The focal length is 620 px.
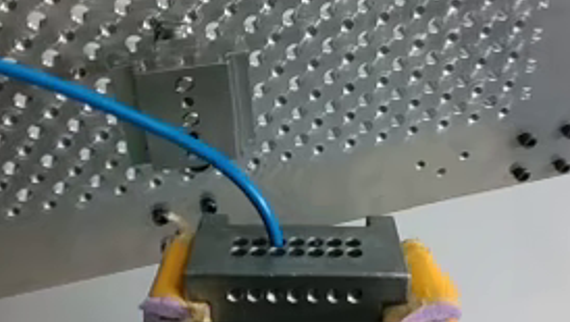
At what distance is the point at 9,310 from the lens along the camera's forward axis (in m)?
0.589

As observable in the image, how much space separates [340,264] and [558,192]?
1.039 meters

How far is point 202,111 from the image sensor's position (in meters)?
0.208

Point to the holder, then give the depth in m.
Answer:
[213, 94], 0.205 m

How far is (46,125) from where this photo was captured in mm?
329

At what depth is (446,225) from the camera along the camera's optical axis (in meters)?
1.003

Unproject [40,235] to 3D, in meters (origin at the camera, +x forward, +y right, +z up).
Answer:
(0.373, -0.145, -0.044)

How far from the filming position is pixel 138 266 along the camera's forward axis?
0.407 metres

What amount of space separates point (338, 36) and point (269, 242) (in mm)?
229

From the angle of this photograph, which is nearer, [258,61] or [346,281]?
[346,281]

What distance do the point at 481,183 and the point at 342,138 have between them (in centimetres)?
11.7

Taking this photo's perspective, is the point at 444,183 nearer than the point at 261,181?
No

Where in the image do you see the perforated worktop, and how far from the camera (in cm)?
(387, 13), 33.1 cm

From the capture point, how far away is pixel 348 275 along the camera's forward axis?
0.116 meters

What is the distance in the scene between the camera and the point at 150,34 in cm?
31.1

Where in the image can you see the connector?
(294,258)

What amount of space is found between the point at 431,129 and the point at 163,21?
0.178 meters

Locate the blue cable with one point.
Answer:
(53, 84)

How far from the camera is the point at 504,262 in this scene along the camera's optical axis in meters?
0.937

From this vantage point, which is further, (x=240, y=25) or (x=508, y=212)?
(x=508, y=212)

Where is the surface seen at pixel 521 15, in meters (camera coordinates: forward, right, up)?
(0.351, 0.132, 0.081)
